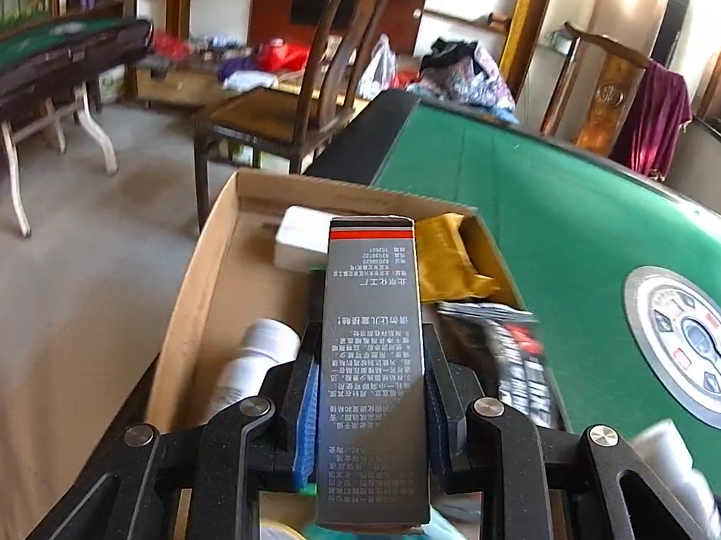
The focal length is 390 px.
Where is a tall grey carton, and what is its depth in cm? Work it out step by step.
Position in the image: (370, 336)
Endpoints: (320, 374), (424, 371)
Size in the image = √((424 - 320)² + (374 - 371)²) = 104 px
Actual size ≈ 2.6 cm
Distance from the camera = focal length · actual size / size in the image = 390 · 2.6 / 104 = 9.8 cm
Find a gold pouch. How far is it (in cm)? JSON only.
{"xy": [451, 255], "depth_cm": 25.5}
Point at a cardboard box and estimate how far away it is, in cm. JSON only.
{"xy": [223, 236], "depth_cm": 25.5}
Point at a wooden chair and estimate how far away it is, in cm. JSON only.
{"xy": [311, 86], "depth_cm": 89.7}
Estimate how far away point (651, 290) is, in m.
0.346
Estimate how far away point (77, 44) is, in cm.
94.6
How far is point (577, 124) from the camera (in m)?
1.288
